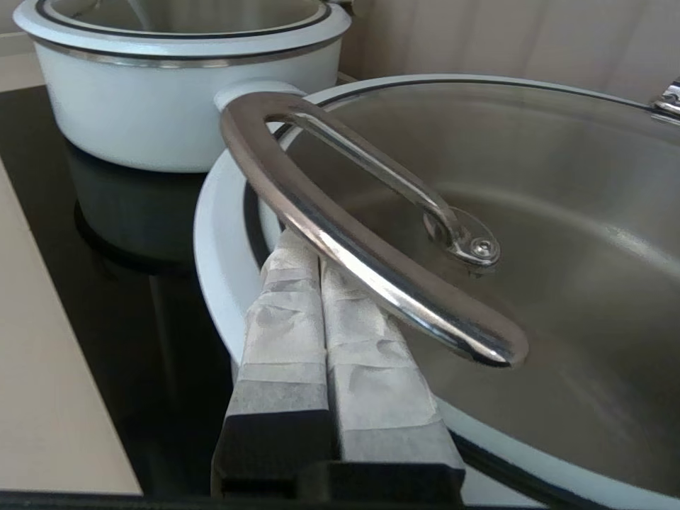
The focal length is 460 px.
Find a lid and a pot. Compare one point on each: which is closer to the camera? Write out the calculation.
Lid: at (202, 22), depth ≈ 59.8 cm
Pot: at (139, 57), depth ≈ 36.1 cm
Depths: 36.1 < 59.8
Closer: pot
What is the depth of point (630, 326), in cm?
28.5
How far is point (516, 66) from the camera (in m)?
0.44
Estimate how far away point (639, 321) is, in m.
0.28
